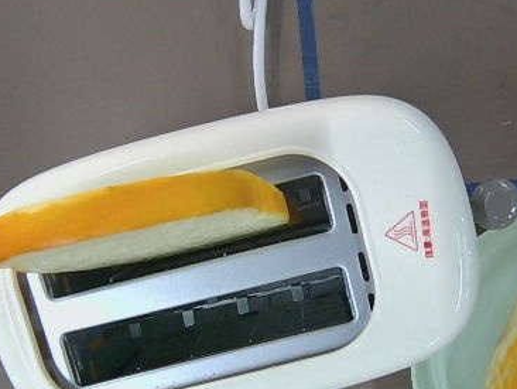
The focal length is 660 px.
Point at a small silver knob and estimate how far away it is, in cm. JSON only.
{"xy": [495, 201], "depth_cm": 30.7}
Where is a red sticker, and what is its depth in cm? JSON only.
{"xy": [403, 234], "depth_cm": 28.5}
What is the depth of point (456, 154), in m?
0.44
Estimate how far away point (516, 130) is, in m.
0.44
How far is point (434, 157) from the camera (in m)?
0.28
